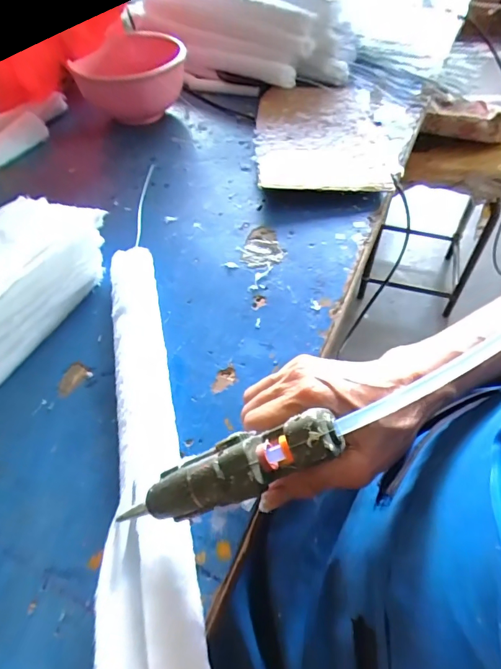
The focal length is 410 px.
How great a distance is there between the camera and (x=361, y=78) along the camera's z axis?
0.598m

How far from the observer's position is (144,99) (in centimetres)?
50.7

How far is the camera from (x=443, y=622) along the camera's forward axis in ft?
0.607

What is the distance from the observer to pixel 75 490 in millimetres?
273

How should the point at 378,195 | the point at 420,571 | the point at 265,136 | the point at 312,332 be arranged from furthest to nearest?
the point at 265,136, the point at 378,195, the point at 312,332, the point at 420,571

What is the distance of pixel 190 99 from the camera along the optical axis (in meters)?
0.616

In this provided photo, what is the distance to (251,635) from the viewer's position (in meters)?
0.331

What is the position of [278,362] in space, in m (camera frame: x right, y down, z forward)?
(0.022, 0.022, 0.327)

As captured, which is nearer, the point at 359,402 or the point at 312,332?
the point at 359,402

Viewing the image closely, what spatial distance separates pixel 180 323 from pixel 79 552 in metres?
0.184

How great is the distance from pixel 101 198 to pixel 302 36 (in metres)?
0.366

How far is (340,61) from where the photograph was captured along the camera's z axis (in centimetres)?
59.3

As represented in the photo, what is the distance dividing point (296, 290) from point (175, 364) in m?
0.129

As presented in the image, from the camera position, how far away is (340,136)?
0.514 m

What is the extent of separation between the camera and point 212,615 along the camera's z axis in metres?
0.231

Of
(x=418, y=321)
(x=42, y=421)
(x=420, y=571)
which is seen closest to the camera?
(x=420, y=571)

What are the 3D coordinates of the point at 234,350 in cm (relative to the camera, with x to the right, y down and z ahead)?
(-1.3, 1.3, 33.8)

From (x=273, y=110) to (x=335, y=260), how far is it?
0.965 feet

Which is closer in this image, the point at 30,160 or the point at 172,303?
the point at 172,303

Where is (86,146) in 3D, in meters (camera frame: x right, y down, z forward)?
(-0.223, -0.256, 0.557)

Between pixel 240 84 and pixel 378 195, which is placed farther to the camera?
pixel 240 84

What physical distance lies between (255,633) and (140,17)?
0.871 meters

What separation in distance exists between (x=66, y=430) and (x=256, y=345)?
0.517ft
